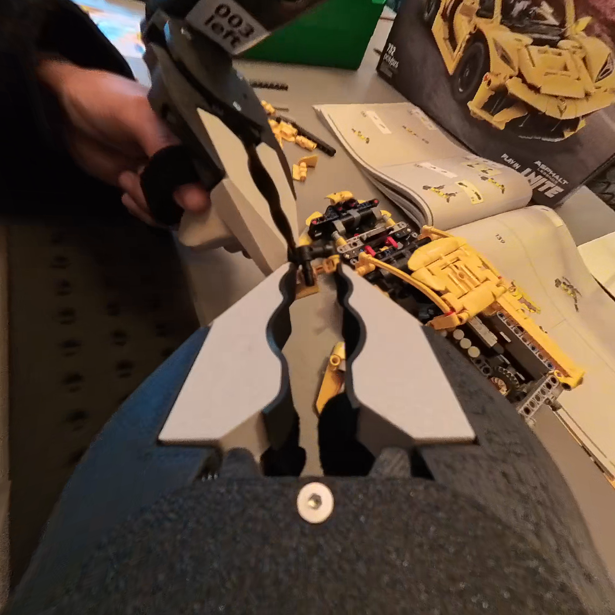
1. I want to know how far the surface at column 398, row 312 is from the camera. Give it in mm.
Around 99 mm
2. ok so the surface at column 337, row 360 and the surface at column 46, row 507, which one is further away from the camera in this shot
The surface at column 337, row 360
3. Where along the depth axis is the surface at column 57, row 35, counting from the camera in mm?
Around 192 mm
4. With the surface at column 270, row 323 as zero, what's the depth of the surface at column 599, row 0 in mm?
Around 192 mm
5. Please tell me the depth of the surface at column 346, row 508 as seen from the camera. Give it in mm.
Around 50 mm
6. How far is it from the surface at column 57, row 35 over to the surface at column 599, row 0 in mm?
Around 500 mm
